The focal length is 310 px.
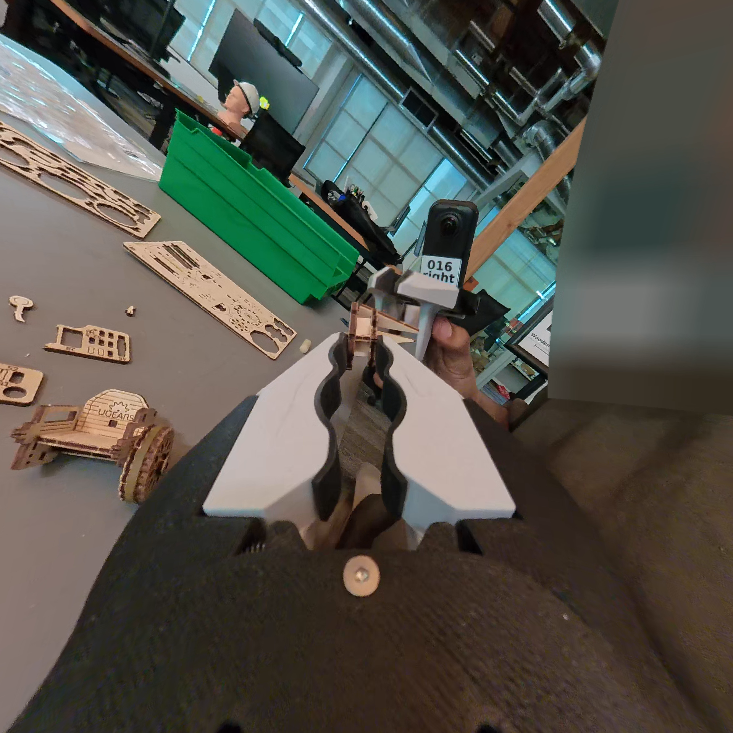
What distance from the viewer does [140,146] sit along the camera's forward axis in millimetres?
522

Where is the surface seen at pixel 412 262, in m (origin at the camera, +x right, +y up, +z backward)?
(0.660, 1.505, -4.448)

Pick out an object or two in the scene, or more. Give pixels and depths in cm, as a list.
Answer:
- wooden cart model (91,436): 13.6 cm
- small wooden subassembly (363,329): 14.1 cm
- long green bin (254,222): 44.3 cm
- grey table (84,527): 12.6 cm

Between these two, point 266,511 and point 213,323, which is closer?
point 266,511

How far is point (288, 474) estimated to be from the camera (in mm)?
71

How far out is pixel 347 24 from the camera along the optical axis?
15.918ft

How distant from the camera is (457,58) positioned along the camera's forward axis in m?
3.550

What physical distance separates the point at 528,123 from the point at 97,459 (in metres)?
4.970

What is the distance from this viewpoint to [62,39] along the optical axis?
2411 millimetres

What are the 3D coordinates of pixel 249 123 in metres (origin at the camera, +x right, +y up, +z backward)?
(-1.478, 3.075, -3.898)

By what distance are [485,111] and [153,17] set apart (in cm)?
378.2

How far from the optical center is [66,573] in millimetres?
113

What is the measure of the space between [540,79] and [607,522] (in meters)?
4.818

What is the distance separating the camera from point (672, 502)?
0.162m

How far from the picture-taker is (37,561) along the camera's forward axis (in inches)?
4.37

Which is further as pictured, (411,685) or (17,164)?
(17,164)

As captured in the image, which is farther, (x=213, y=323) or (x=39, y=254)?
(x=213, y=323)

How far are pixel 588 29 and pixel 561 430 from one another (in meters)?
3.251
